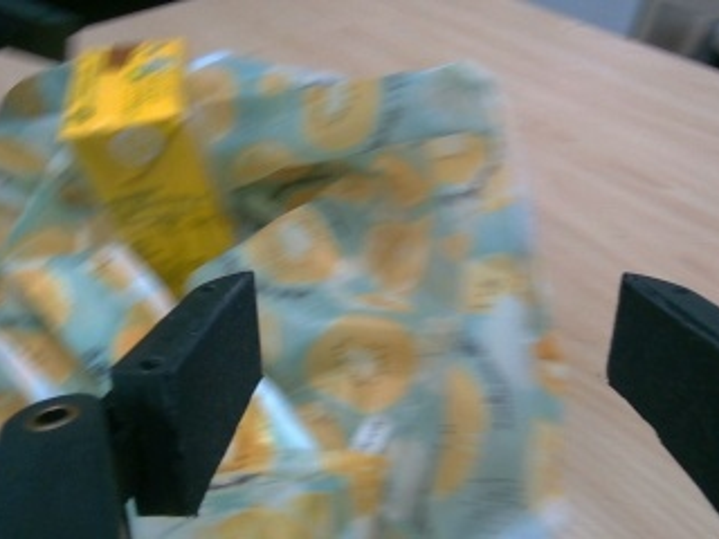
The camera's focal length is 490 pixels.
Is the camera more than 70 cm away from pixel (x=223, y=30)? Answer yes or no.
no
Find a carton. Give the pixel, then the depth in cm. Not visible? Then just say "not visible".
(x=142, y=144), 17.7 cm
